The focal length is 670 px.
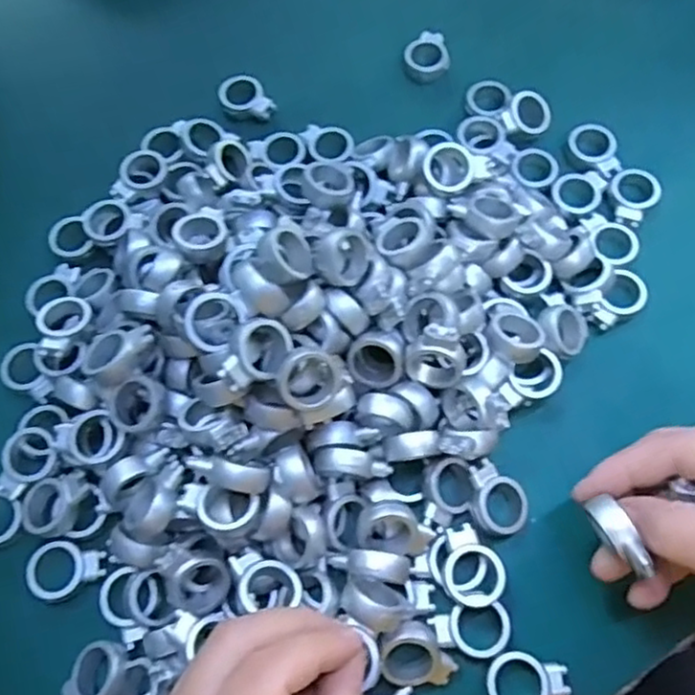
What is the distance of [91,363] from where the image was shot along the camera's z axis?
0.997 feet

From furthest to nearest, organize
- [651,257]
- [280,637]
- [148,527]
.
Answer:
[651,257] → [148,527] → [280,637]

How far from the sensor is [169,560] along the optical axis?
0.280 m

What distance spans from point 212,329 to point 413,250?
0.101 m

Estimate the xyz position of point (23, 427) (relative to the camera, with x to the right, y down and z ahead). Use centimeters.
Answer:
(-15.9, 3.9, 33.0)

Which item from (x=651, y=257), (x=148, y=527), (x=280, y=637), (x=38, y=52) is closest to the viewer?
(x=280, y=637)

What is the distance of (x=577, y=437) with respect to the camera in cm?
33.5

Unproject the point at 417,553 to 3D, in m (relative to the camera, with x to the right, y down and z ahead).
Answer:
(0.032, 0.093, 0.305)

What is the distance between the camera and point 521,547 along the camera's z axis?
317 mm

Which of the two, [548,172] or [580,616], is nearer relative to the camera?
[580,616]

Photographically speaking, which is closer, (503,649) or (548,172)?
(503,649)

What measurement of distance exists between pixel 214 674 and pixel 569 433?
7.90 inches

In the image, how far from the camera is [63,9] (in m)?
0.450

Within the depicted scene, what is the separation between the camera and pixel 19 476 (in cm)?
31.7

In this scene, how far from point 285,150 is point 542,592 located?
27.0 cm

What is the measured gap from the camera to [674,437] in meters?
0.265

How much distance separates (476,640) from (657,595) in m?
0.077

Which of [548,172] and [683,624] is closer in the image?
[683,624]

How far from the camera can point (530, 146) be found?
389 millimetres

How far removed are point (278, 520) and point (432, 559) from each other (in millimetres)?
73

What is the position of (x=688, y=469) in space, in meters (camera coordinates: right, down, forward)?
(0.131, 0.047, 0.258)

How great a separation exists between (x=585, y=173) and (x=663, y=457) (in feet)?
0.592

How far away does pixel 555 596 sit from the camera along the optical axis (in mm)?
309
